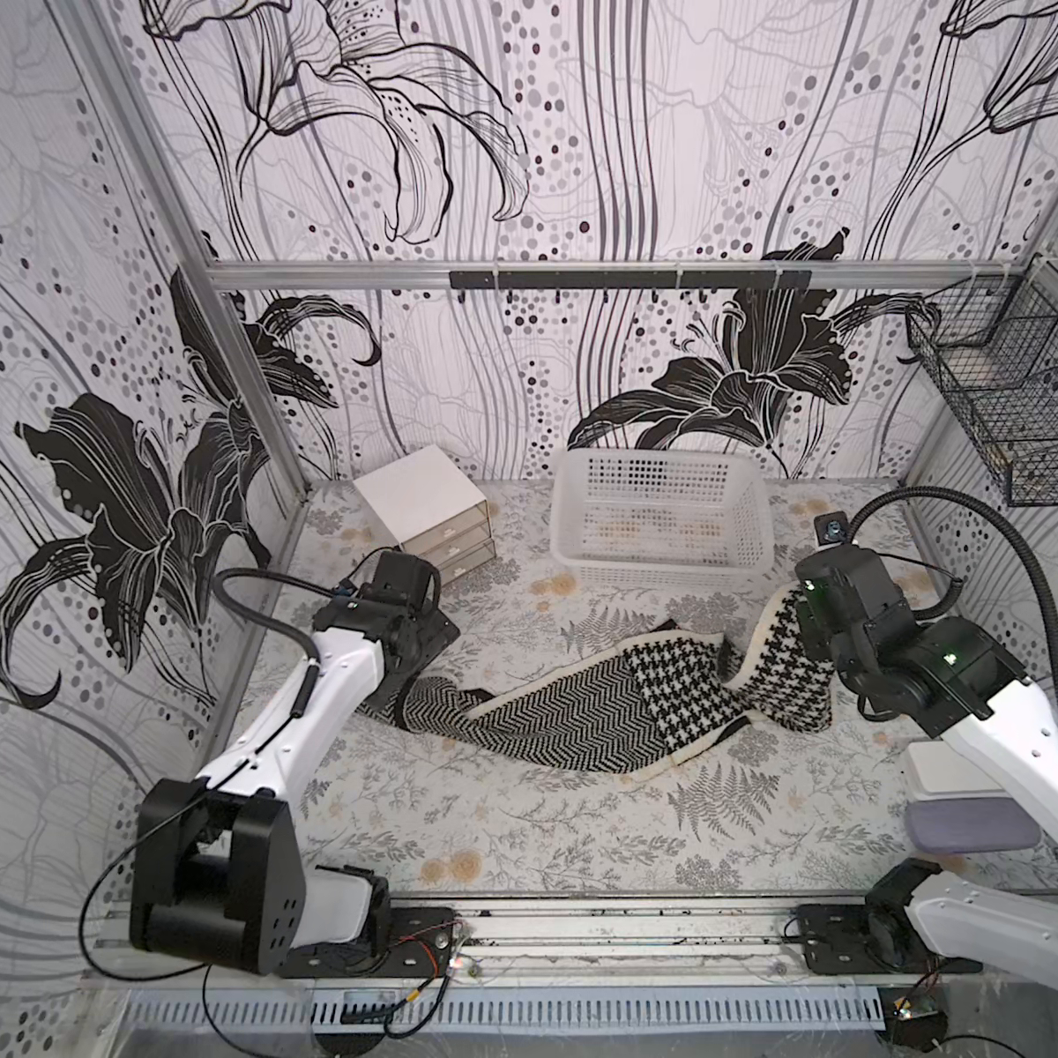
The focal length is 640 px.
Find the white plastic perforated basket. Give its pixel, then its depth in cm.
(624, 518), 117.2 cm
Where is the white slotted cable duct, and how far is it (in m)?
(847, 1006), 0.712 m
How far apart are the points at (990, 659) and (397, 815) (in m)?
0.71
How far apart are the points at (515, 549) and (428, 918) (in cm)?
57.7
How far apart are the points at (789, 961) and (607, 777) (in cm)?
29.4
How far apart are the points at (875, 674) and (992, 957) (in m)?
0.29
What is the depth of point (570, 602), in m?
1.07
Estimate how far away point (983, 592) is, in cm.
107.2
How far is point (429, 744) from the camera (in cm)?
91.4
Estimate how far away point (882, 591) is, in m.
0.53
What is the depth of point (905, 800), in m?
0.85
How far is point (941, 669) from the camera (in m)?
0.47
